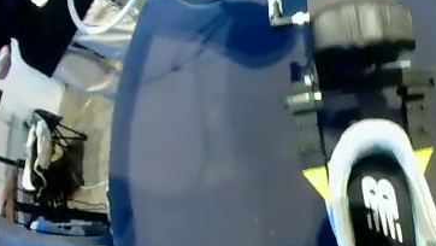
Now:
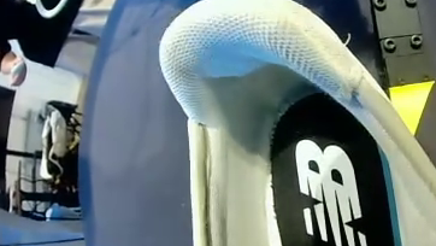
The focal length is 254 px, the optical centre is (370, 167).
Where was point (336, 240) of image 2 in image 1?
[384, 231]
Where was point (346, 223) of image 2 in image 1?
[390, 222]
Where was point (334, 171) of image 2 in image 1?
[384, 195]
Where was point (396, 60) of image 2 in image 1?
[417, 139]
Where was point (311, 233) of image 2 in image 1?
[371, 228]
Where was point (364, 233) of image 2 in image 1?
[398, 227]
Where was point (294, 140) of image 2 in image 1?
[360, 176]
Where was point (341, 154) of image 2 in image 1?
[388, 184]
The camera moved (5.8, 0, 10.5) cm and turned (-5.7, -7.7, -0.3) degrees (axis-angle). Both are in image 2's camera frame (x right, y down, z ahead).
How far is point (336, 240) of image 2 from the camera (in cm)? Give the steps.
Match in image 1: (384, 231)
Lens distortion: small
Corrected for the turn = (384, 231) rotated by (5.7, 7.7, 0.3) degrees = (418, 206)
Shift in x = 418 - 336 = 82 px
Pixels from centre = 418 - 370 = 48 px
Depth = (focal length · move right - pixels from centre · move ahead) / shift = (254 · 5.8 - 48 · 10.5) / 82 = (1473.2 - 504) / 82 = 969.2 / 82 = 11.8 cm
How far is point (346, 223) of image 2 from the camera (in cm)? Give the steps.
Match in image 1: (390, 222)
Lens distortion: small
Corrected for the turn = (390, 222) rotated by (5.7, 7.7, 0.3) degrees = (424, 197)
Shift in x = 424 - 346 = 78 px
Pixels from centre = 424 - 370 = 54 px
Depth = (focal length · move right - pixels from centre · move ahead) / shift = (254 · 5.8 - 54 · 10.5) / 78 = (1473.2 - 567) / 78 = 906.2 / 78 = 11.6 cm
